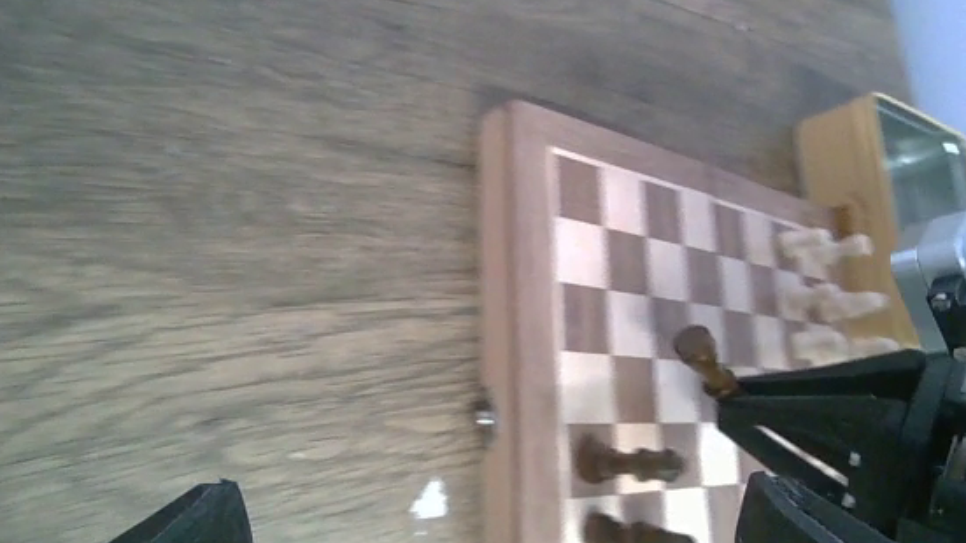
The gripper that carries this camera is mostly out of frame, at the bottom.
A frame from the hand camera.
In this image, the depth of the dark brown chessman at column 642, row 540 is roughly 11 inches.
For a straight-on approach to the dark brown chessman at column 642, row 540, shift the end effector 2 inches right and 6 inches down.
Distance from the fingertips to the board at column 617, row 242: 10 inches.
